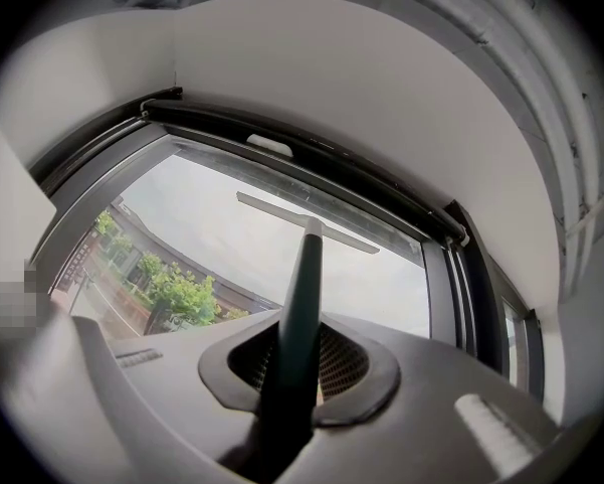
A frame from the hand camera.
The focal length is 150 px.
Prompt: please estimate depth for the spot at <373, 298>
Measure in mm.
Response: From the viewpoint of this photo, the spot at <373, 298> is 237 millimetres away.

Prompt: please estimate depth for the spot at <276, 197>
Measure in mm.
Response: From the viewpoint of this photo, the spot at <276, 197> is 287 millimetres away.

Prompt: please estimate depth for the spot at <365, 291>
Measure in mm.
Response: From the viewpoint of this photo, the spot at <365, 291> is 238 millimetres away.

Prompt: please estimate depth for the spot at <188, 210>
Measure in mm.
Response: From the viewpoint of this photo, the spot at <188, 210> is 242 millimetres away.

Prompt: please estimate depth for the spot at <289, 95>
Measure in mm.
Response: From the viewpoint of this photo, the spot at <289, 95> is 250 millimetres away.

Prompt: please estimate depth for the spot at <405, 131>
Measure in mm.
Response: From the viewpoint of this photo, the spot at <405, 131> is 233 millimetres away.

